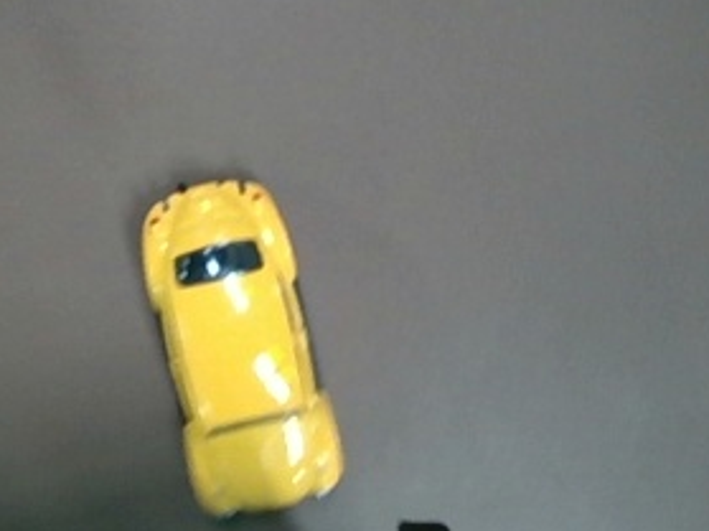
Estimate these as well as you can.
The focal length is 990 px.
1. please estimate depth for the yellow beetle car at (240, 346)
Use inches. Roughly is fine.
12 inches.
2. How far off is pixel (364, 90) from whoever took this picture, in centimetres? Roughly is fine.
31 centimetres.
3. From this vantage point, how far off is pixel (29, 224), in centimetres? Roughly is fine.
30 centimetres.
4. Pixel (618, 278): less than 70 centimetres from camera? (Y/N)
Y.
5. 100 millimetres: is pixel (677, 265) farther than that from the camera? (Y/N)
Y.
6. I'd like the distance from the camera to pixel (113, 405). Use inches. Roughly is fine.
13 inches.
